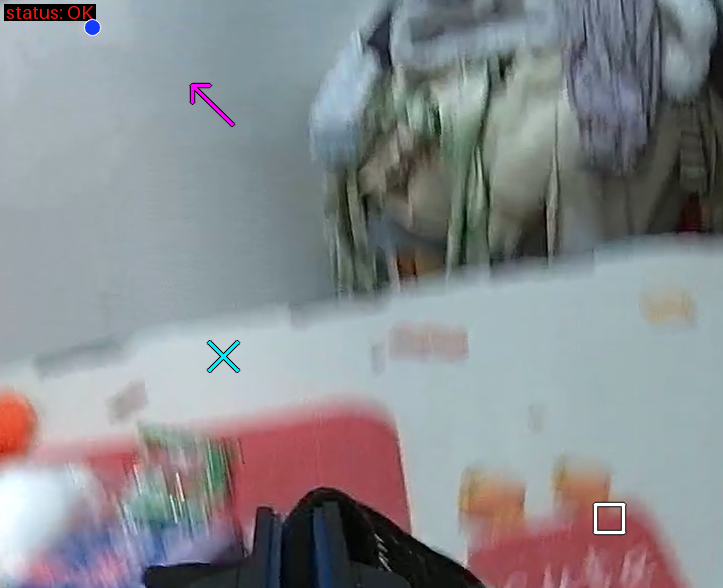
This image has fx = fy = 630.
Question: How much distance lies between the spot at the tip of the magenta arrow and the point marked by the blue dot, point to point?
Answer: 22.2 cm

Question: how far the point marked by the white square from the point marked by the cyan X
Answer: 33.7 cm

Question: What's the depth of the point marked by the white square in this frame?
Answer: 26.9 cm

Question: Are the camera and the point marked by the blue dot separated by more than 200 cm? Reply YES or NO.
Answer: NO

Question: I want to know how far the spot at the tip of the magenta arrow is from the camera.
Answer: 109.4 cm

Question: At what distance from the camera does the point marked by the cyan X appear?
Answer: 50.4 cm

